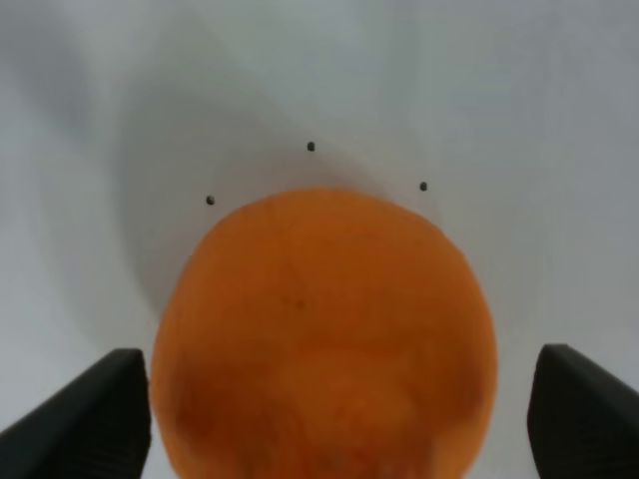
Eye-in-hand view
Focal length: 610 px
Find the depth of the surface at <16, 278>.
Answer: 0.181 m
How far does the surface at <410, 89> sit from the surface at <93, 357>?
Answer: 0.125 m
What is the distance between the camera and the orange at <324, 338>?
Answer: 0.115 m
